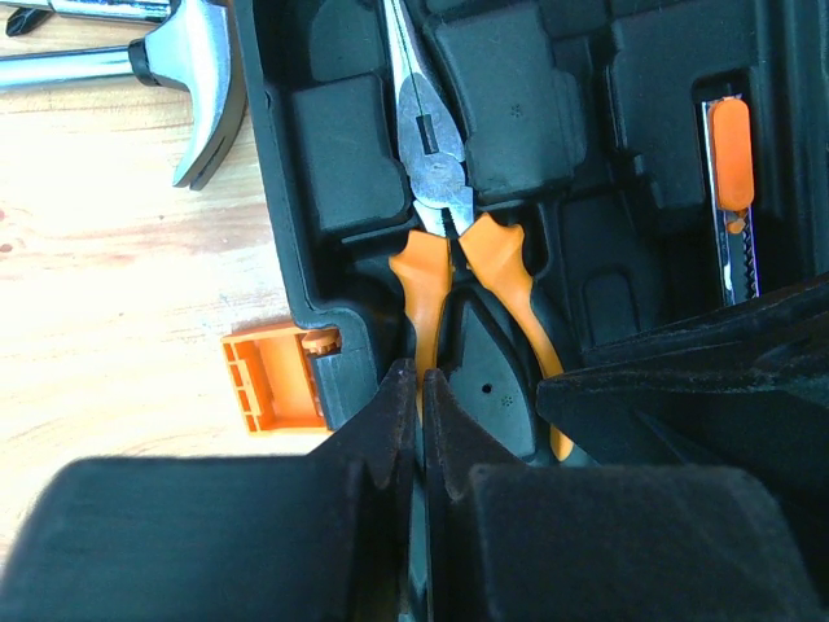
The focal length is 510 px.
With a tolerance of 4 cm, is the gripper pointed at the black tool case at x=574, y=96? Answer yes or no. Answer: no
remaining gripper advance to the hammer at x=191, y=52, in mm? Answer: ~65 mm
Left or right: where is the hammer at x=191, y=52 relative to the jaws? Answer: left
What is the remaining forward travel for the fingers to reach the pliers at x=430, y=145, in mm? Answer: ~43 mm
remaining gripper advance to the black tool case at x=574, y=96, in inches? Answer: ~2.0 in
